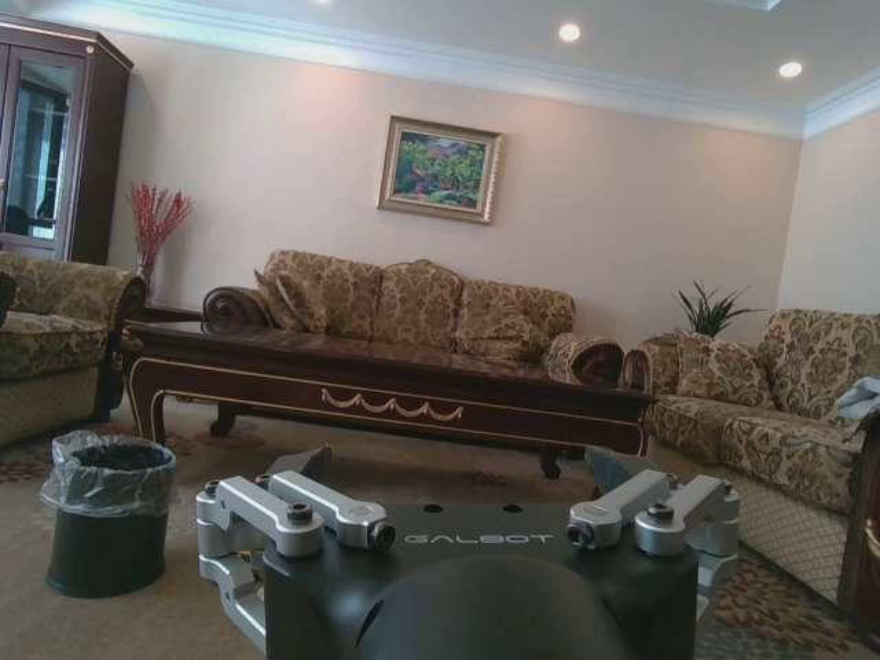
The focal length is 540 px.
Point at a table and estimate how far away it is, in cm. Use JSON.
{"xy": [387, 387], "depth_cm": 170.5}
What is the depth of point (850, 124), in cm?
348.1
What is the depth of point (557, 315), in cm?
348.3
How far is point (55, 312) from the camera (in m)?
2.185
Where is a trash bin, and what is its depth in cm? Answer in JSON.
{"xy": [112, 513], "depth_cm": 106.3}
